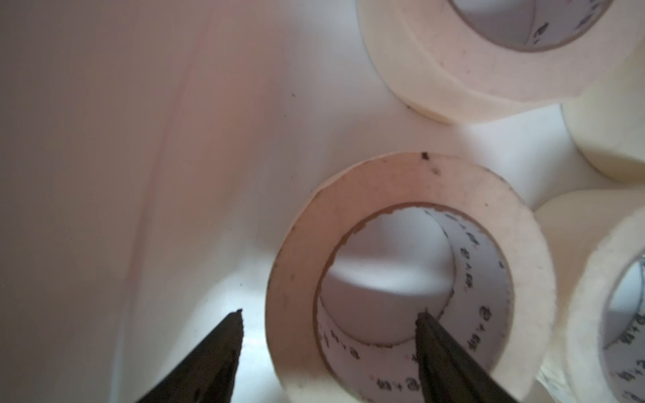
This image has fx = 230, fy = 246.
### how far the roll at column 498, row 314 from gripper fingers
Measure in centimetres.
8.0 centimetres

